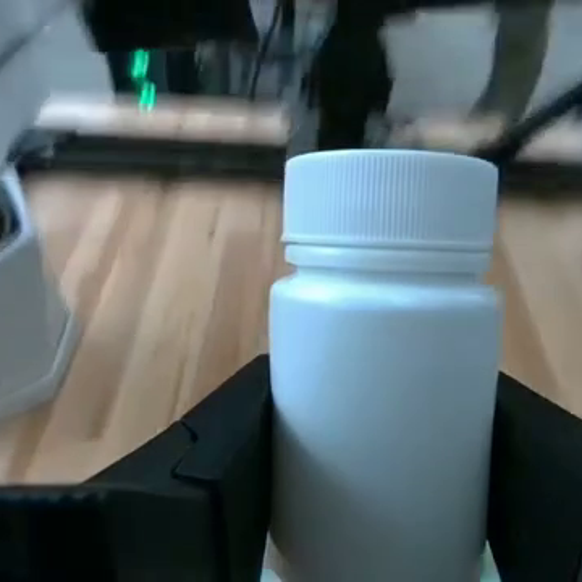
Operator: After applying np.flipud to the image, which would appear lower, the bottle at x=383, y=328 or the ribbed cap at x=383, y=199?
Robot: the ribbed cap
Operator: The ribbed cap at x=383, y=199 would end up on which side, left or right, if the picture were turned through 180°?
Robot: left
